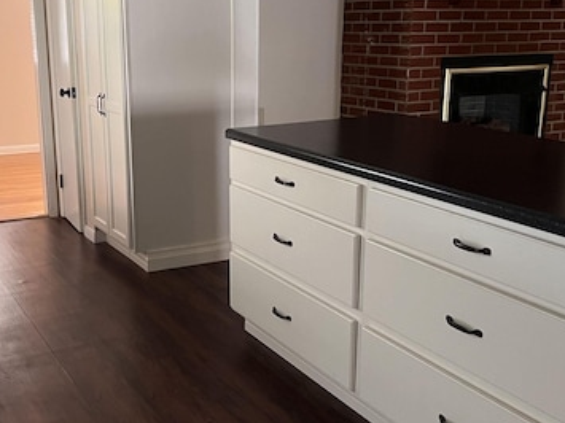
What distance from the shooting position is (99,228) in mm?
4387

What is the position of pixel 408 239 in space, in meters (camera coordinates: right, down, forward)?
(0.35, 0.08, 2.11)

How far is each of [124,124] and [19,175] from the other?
2.85 meters

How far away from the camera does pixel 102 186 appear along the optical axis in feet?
13.8

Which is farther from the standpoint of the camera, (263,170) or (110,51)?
(110,51)

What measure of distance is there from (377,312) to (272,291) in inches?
24.9

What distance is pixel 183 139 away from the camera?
3.85m

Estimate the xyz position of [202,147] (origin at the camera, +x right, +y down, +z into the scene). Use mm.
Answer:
(-428, -346, 3911)

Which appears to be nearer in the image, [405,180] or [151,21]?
[405,180]

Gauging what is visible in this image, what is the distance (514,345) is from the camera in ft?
5.93

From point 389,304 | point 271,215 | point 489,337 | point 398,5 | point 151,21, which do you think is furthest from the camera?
point 398,5

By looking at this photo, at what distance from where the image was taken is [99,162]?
4192 mm

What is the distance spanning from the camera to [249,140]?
280 cm

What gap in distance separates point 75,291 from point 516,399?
2.36 m

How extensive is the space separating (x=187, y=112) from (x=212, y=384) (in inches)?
64.9

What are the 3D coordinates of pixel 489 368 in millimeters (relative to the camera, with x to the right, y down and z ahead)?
(514, 392, 1891)

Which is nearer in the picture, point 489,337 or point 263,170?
point 489,337

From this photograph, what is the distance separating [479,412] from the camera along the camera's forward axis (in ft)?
6.36

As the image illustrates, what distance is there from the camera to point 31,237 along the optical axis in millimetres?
4505

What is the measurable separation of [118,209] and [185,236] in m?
0.41

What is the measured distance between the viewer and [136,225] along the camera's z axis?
3798mm

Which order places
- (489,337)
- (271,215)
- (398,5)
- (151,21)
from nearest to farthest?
1. (489,337)
2. (271,215)
3. (151,21)
4. (398,5)

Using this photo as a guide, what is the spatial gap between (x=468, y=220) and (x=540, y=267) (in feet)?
0.78
